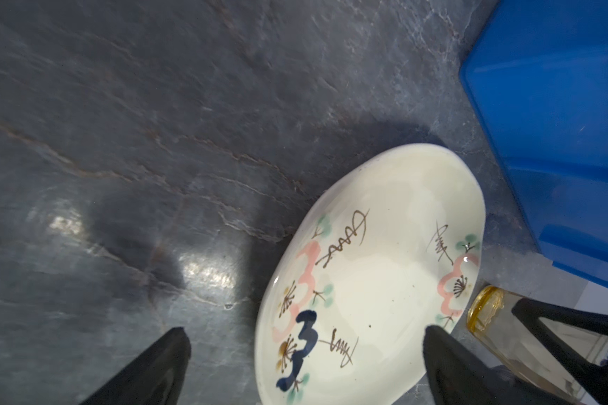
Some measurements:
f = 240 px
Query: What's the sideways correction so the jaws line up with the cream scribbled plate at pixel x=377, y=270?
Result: 5.7 cm right
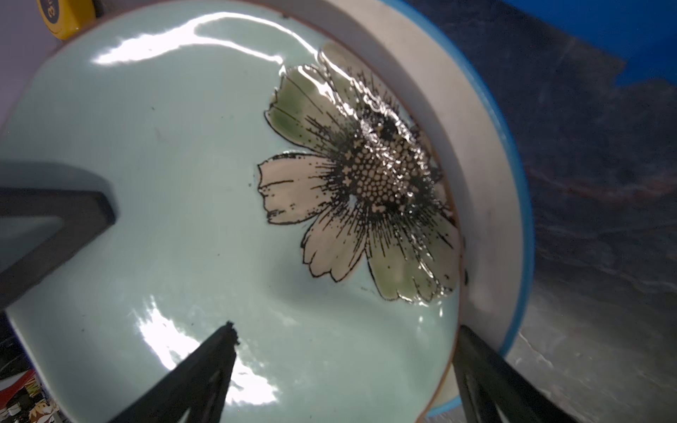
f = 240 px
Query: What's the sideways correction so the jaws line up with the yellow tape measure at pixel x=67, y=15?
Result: 24.0 cm left
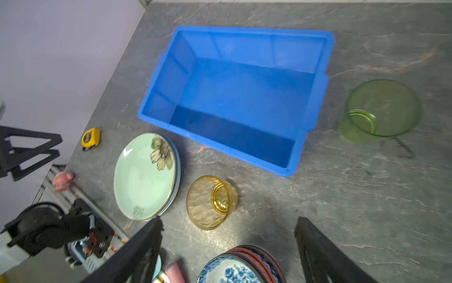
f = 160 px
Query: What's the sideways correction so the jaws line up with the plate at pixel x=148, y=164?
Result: 21.5 cm left
